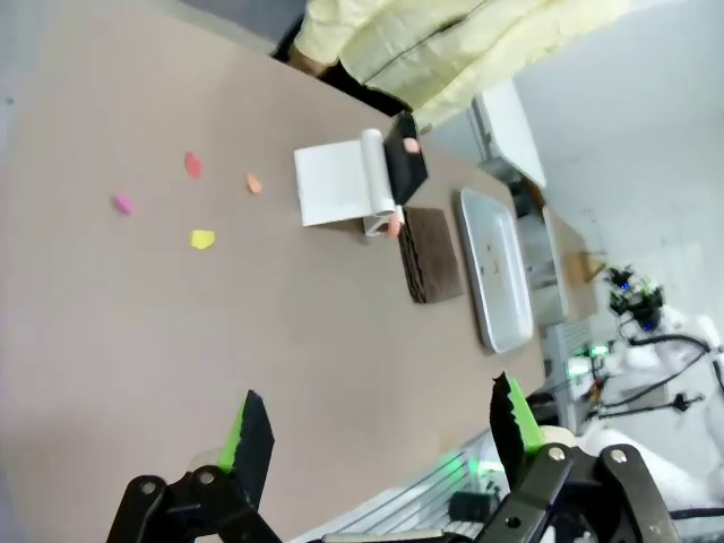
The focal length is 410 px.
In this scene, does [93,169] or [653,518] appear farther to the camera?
[93,169]

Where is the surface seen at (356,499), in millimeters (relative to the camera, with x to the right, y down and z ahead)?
(-16, 258, 466)

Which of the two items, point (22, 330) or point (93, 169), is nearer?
point (22, 330)

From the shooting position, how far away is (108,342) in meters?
0.286

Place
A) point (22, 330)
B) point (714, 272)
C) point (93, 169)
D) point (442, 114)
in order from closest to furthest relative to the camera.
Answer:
1. point (22, 330)
2. point (93, 169)
3. point (442, 114)
4. point (714, 272)

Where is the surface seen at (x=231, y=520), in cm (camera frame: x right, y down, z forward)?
(-3.3, 5.4, 8.2)

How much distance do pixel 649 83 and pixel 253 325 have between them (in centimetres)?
364.0

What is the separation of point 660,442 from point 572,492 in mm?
4228

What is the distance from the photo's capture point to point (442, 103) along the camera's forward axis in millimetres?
790

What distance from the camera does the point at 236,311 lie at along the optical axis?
39.1 cm

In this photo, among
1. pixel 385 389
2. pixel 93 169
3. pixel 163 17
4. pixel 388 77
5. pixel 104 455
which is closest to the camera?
pixel 104 455

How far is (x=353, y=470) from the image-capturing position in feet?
1.549

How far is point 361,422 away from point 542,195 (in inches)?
154.03

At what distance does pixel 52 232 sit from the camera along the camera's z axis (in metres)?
0.258

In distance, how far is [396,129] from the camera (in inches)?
16.90

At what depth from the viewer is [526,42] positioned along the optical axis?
0.628 metres

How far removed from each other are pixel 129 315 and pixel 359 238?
13.24 inches

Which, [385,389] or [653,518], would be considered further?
[385,389]

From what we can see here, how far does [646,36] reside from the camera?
2016mm

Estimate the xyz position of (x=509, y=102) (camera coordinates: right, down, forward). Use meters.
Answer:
(0.622, -0.844, 1.609)

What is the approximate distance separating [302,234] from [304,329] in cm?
11.4

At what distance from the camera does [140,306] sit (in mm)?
314

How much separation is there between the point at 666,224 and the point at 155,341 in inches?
166.55
